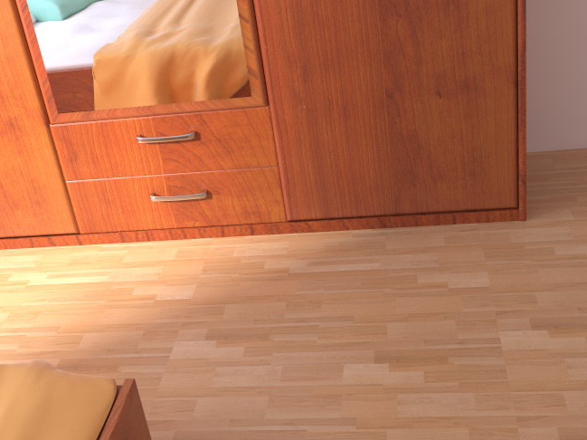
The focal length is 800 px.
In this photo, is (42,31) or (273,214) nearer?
(42,31)

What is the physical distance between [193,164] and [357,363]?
0.84 m

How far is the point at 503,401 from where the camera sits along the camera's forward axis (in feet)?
5.79

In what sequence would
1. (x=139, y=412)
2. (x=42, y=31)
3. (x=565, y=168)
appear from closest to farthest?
(x=139, y=412) → (x=42, y=31) → (x=565, y=168)

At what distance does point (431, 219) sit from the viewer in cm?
243

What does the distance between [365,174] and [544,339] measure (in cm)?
72

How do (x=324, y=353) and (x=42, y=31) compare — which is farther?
(x=42, y=31)

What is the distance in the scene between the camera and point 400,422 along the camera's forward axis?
1747 mm

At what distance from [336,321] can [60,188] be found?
1017 mm

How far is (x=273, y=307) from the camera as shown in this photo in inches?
85.5

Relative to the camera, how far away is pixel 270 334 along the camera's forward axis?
6.79ft

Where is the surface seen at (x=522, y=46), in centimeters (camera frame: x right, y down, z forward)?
(61, -46, 213)

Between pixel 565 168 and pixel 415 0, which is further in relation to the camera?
pixel 565 168

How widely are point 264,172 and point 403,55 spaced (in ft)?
1.79

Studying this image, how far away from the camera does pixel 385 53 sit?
86.0 inches

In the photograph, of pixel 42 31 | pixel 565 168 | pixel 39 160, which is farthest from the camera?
pixel 565 168

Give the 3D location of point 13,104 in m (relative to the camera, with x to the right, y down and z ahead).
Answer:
(-0.85, -0.35, 2.38)

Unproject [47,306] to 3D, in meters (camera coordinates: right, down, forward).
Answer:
(-0.71, 0.25, 2.32)

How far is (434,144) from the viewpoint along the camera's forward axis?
2.30 meters

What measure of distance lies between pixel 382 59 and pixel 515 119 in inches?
16.2

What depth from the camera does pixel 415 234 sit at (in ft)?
7.90

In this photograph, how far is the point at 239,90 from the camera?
2277 millimetres

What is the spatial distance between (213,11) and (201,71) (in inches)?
7.2
